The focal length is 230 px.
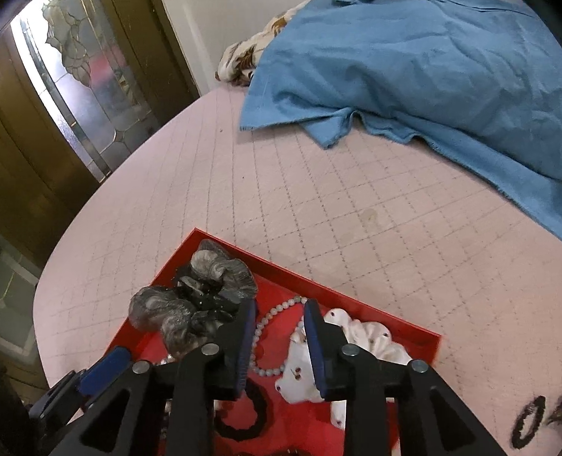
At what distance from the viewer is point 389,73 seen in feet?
0.845

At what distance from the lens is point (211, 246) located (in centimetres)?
19.0

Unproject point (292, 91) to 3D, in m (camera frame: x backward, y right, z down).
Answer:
(-0.364, 0.021, -0.246)

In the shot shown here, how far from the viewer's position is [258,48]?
0.410 meters

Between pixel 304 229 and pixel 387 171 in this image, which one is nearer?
pixel 304 229

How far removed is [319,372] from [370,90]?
376 mm

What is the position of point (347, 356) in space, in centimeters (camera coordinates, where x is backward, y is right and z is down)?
(-7.1, 2.4, 4.5)

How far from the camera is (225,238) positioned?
9.76 inches

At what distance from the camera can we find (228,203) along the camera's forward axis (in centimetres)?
28.2

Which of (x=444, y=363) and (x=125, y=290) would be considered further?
(x=125, y=290)

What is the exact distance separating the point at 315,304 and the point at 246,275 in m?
0.067

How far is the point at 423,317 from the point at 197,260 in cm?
20.0

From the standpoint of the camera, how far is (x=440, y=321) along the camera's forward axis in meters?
0.155

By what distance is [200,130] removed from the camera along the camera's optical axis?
43.4 cm

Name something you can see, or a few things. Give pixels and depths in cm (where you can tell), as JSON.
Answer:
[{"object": "tray", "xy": [355, 307], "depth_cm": 15.2}, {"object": "pale bead bracelet", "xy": [266, 328]}, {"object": "white scrunchie", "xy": [376, 346], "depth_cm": 12.9}, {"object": "glass-panelled door", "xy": [74, 83]}, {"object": "grey scrunchie", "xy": [205, 270], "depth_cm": 17.3}]

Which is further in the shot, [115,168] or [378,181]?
[115,168]

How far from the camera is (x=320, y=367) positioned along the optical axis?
0.071 meters

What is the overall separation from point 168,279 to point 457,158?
405mm
